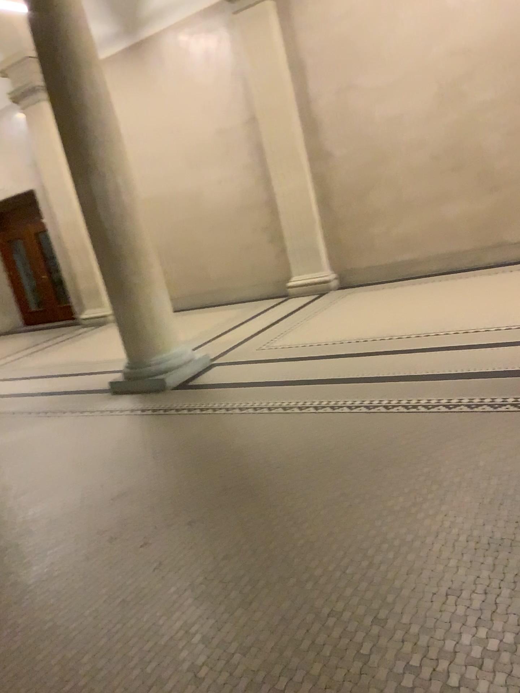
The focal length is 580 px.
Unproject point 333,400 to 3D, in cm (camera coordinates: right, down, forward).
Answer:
(51, 42, 397)

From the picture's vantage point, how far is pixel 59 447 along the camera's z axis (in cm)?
433

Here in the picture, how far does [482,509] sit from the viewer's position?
92.4 inches

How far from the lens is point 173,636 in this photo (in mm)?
2035

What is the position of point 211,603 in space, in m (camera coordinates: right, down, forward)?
(-0.18, 0.99, 2.16)

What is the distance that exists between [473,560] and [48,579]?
1806 mm

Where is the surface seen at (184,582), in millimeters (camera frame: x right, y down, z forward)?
(-301, 982, 2332)

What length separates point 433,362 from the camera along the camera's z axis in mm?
4191

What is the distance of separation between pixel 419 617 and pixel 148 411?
3132 millimetres

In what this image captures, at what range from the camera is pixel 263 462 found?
3.25m

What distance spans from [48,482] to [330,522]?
205 centimetres

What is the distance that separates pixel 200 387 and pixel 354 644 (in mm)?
3265

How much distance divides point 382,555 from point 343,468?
0.78m

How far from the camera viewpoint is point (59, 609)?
235 centimetres

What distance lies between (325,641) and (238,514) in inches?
38.2

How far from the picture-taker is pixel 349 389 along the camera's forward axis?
410 centimetres

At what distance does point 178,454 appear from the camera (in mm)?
3639

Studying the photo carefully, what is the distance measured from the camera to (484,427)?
3.03m
